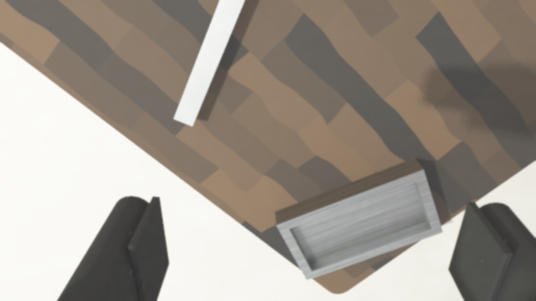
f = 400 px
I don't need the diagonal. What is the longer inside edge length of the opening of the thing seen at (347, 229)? Approx. 105 mm
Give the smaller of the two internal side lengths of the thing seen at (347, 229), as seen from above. Approx. 50 mm
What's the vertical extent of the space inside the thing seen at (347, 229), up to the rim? Approx. 11 mm
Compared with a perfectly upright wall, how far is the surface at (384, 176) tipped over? Approx. 0 deg
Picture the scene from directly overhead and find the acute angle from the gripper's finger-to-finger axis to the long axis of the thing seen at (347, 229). Approx. 25 deg
